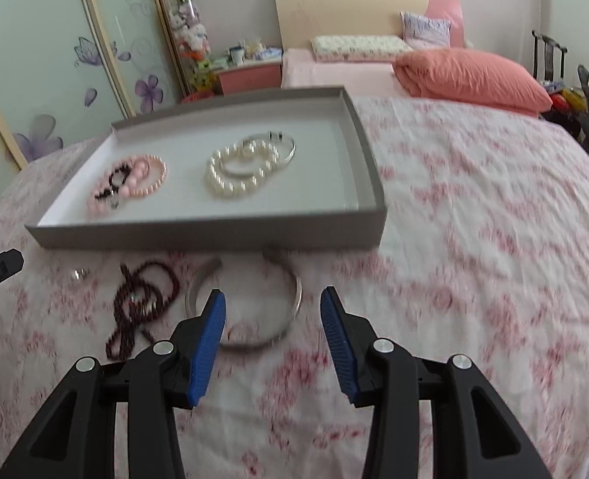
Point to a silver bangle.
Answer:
(248, 306)

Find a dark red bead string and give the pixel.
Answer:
(142, 302)

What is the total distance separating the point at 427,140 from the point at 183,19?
6.678 ft

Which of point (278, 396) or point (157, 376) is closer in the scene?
point (157, 376)

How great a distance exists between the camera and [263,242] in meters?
0.164

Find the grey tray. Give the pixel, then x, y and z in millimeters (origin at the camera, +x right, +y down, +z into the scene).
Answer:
(208, 232), at (-51, -4, 158)

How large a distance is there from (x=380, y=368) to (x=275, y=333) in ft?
0.248

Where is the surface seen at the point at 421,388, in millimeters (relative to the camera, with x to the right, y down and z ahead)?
(39, 45, 67)

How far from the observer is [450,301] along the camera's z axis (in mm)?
138

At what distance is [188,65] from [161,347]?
2.256 m

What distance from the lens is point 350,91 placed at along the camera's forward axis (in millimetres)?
1075

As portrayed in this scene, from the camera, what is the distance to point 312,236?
158 mm

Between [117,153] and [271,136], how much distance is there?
8.72 inches

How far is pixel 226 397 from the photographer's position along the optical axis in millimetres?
117

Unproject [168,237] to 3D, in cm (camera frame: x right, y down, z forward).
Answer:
(-8.2, -0.1, 16.5)

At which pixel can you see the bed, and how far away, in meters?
(472, 214), 0.178 meters

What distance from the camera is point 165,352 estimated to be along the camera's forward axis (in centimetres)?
7.1

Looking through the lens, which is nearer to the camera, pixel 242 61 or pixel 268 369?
pixel 268 369

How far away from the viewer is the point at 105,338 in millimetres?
138

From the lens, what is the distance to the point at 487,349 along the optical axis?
0.376 feet

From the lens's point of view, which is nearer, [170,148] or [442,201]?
[442,201]
